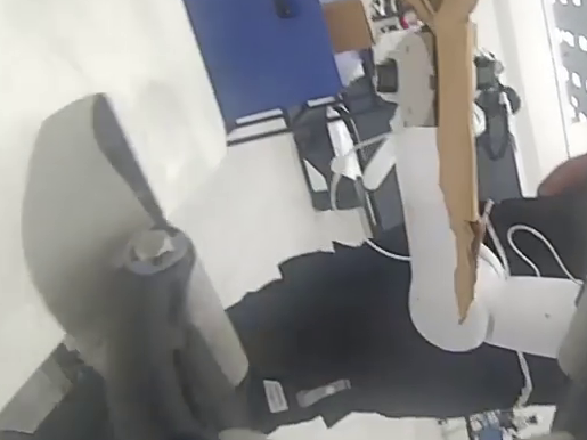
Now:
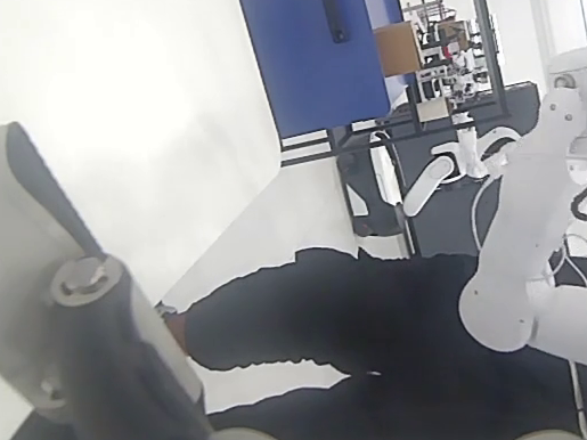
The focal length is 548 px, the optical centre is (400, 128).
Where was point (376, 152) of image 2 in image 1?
[334, 126]
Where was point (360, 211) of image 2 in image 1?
[320, 186]
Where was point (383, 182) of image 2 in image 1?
[342, 157]
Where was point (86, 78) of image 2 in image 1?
out of view
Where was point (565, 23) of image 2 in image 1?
out of view
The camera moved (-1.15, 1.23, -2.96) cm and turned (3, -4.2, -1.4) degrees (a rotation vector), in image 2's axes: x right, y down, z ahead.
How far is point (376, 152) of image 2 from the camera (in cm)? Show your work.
Match in image 1: (334, 126)
Lens distortion: small
With the camera's turn undone = (334, 126) rotated by (-3, 4.2, 1.4) degrees = (374, 154)
Parallax in x = 374 - 376 = -2 px, too small to triangulate
Depth ≈ 356.6 cm
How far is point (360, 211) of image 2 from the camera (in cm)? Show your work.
Match in image 1: (320, 186)
Lens distortion: small
With the camera's turn undone = (320, 186) rotated by (-3, 4.2, 1.4) degrees = (359, 213)
Parallax in y = 213 - 211 = 2 px, too small to triangulate
Depth ≈ 382.2 cm
